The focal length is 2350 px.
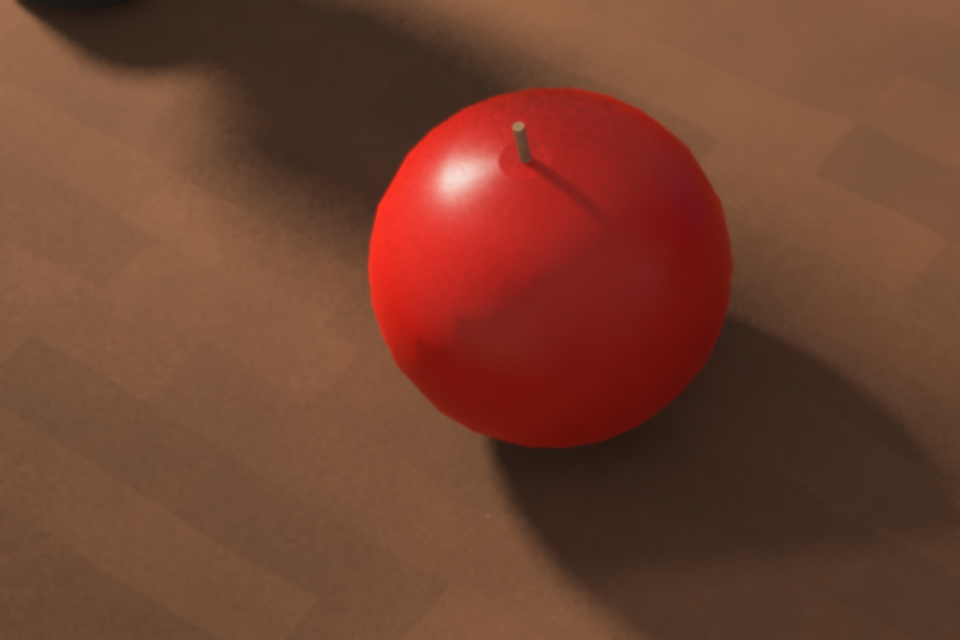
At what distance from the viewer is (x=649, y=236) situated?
48.7 cm

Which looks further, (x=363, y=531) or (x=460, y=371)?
(x=363, y=531)

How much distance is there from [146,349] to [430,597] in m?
0.10

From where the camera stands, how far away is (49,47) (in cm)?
64.3

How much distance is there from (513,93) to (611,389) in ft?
0.23

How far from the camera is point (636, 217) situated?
486mm

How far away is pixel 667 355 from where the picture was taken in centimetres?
49.5

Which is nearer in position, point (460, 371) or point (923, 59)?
point (460, 371)

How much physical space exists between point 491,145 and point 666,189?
0.04 metres

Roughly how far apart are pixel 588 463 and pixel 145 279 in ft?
0.42

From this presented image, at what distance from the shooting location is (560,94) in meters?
0.51

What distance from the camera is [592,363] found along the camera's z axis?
487 mm

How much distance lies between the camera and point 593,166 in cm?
48.9

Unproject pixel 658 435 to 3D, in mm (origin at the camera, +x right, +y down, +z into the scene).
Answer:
(41, 26, 534)

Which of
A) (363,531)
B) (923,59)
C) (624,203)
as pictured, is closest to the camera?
(624,203)

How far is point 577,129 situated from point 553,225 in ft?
0.08

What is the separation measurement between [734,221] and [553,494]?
87 millimetres

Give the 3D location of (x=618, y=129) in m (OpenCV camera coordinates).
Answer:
(0.029, -0.040, 0.499)

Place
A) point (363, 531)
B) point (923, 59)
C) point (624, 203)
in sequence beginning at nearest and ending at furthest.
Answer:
point (624, 203) → point (363, 531) → point (923, 59)

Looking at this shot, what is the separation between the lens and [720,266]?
50.3cm

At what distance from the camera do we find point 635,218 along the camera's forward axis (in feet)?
1.59

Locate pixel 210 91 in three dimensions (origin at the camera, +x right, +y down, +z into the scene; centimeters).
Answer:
(-7.1, -6.1, 62.3)
